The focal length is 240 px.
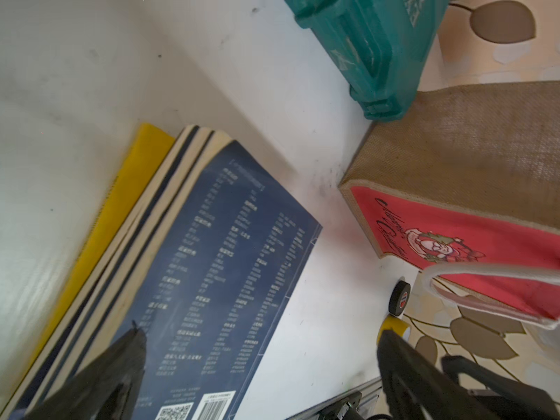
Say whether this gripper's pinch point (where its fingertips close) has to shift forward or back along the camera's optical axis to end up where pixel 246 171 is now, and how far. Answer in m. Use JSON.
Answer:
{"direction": "forward", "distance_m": 0.036}

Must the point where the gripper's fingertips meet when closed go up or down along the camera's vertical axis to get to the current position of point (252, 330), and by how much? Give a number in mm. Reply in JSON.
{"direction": "down", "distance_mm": 32}

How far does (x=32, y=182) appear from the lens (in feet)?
0.41

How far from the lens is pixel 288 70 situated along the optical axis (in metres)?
0.24

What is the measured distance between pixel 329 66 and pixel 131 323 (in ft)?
0.97

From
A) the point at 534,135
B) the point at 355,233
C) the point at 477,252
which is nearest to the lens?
the point at 534,135

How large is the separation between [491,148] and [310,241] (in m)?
0.25

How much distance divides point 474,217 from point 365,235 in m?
0.19

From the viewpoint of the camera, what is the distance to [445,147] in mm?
315

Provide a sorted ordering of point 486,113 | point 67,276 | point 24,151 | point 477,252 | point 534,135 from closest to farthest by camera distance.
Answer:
point 24,151 → point 67,276 → point 534,135 → point 486,113 → point 477,252

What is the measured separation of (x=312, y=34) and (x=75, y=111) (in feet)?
0.74

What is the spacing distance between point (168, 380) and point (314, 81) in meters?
0.28

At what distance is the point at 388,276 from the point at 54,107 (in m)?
0.64

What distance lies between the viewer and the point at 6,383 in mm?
134

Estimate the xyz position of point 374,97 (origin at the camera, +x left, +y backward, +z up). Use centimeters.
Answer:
(-11.2, -29.0, 12.7)

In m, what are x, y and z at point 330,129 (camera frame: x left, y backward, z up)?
(-0.064, -0.304, 0.096)

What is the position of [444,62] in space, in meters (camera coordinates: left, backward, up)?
(-0.359, -0.545, 0.306)

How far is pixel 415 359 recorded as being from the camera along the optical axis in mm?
79

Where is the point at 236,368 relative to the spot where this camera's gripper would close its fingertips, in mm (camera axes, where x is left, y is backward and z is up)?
(25, -75, -58)

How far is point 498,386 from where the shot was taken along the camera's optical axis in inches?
8.30

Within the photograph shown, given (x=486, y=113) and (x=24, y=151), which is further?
(x=486, y=113)

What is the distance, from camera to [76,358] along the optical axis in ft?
0.35

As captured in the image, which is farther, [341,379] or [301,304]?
[341,379]

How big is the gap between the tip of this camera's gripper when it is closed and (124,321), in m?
0.07

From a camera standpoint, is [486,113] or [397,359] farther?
[486,113]

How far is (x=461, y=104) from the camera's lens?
12.30 inches

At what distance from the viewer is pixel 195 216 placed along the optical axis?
117 millimetres
